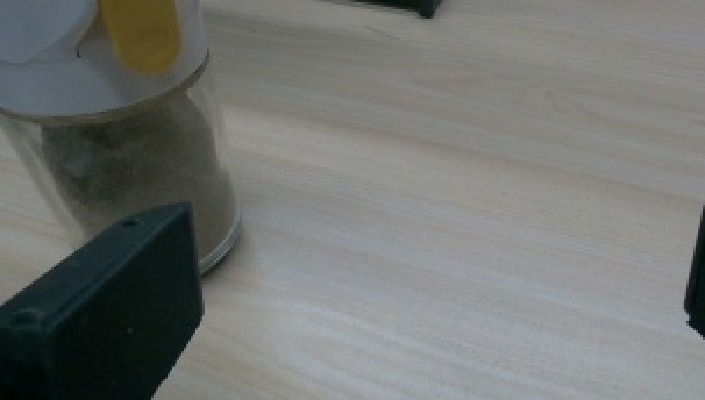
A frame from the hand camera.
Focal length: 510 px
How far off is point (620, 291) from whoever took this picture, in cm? 14.9
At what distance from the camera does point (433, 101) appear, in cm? 22.9
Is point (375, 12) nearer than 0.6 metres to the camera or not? yes
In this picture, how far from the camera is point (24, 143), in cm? 11.4
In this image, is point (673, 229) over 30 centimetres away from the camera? no
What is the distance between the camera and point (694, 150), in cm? 20.0
